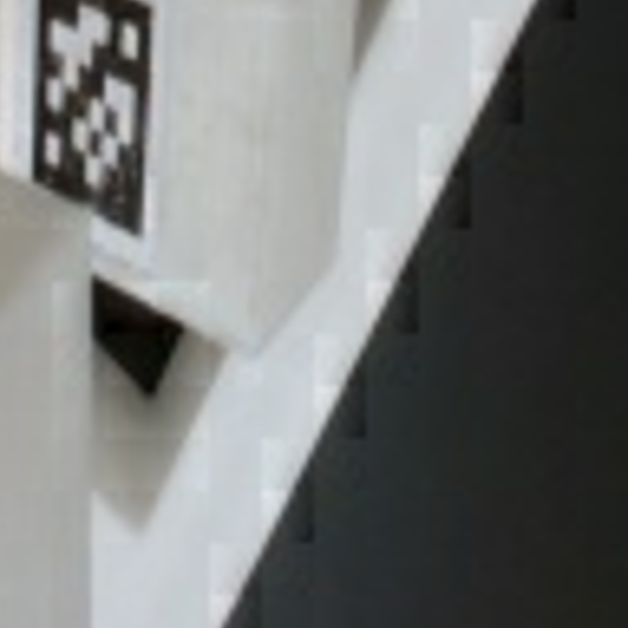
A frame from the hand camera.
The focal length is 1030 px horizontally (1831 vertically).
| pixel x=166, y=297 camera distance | 0.151 metres |
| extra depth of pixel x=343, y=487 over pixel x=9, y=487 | 0.135 metres |
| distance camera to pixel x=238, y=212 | 0.144 metres |
